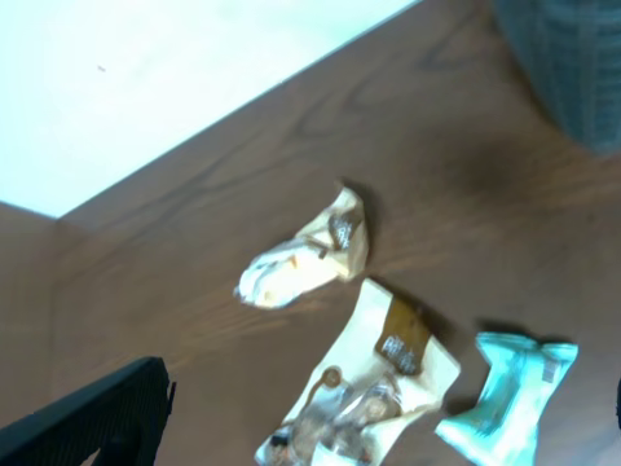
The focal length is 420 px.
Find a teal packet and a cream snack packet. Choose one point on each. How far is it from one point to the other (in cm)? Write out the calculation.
Teal packet: at (489, 432), depth ≈ 34.7 cm
Cream snack packet: at (386, 373), depth ≈ 41.2 cm
Offset across the image ≈ 8.8 cm
Depth offset = 41.2 - 34.7 = 6.5 cm
Distance = √(offset across the image² + depth offset²) = √(8.8² + 6.5²) = 10.9 cm
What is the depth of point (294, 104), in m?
0.605
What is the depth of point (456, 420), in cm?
37.3
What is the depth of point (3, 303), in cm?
65.0
